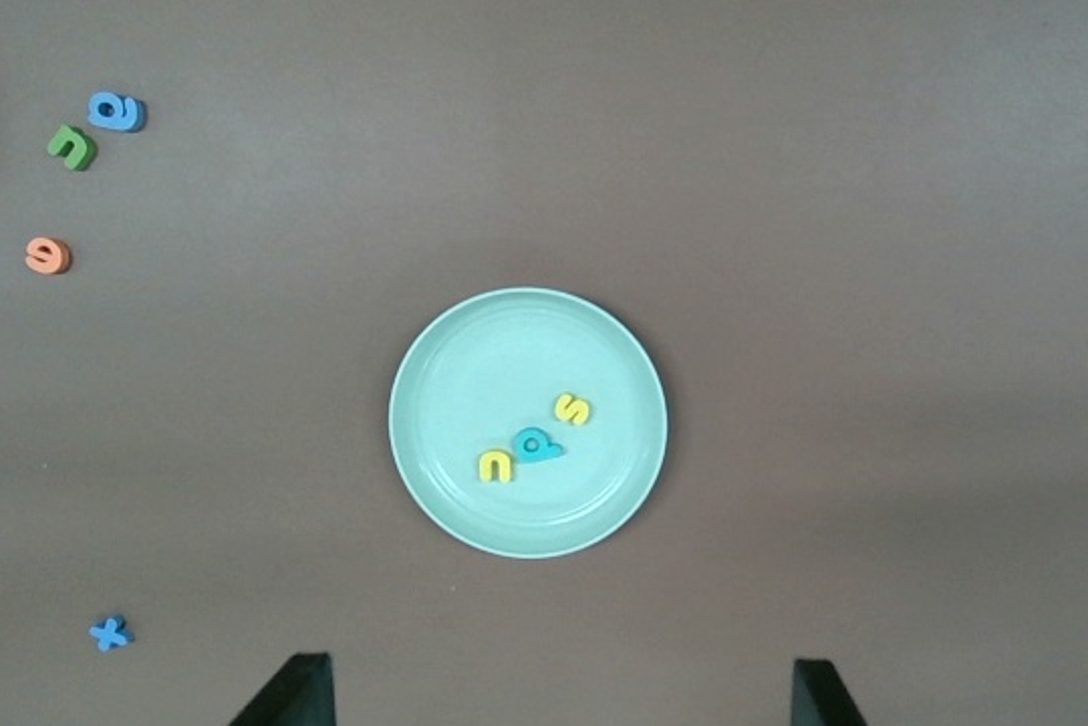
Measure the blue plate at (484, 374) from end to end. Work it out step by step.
Real size: about 19.9 cm
Opposite edges: (389, 423), (665, 423)
Size in the image = 665 - 389 = 276 px
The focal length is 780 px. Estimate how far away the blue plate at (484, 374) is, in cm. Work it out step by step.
Distance from the camera = focal length * real size / size in the image = 780 * 19.9 / 276 = 56.2 cm
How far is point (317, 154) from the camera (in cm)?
54.9
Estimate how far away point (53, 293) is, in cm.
57.2
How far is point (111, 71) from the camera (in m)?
0.541
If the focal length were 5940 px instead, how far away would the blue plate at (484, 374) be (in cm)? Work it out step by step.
Distance from the camera = focal length * real size / size in the image = 5940 * 19.9 / 276 = 428.3 cm
